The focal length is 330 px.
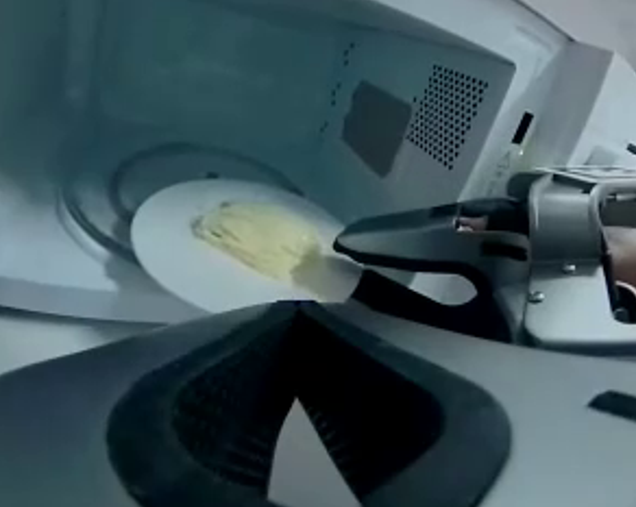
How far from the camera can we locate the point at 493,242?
0.16m

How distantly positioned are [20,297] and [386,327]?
20.2 centimetres

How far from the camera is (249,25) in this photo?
304 millimetres

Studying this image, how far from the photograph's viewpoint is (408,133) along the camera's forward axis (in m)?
0.26

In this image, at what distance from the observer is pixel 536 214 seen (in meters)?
0.12

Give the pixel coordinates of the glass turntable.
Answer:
(114, 194)

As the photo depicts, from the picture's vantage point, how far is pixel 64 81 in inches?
9.25

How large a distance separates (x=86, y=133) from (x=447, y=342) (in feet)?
1.15

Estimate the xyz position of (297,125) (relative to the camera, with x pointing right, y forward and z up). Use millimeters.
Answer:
(-26, 397, 162)

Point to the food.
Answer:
[251, 231]

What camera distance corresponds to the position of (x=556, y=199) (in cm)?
12.4

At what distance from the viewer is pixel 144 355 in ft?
0.25

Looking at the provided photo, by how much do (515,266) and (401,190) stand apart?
0.442ft

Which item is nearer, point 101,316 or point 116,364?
point 116,364

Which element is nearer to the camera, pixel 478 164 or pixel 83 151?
pixel 478 164

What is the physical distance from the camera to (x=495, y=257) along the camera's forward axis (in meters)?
0.16

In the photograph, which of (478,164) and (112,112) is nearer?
(478,164)

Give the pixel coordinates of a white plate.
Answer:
(186, 249)

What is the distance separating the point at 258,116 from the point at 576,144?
0.33 meters

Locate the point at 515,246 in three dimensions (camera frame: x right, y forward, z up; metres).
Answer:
(0.096, 0.154, -0.001)
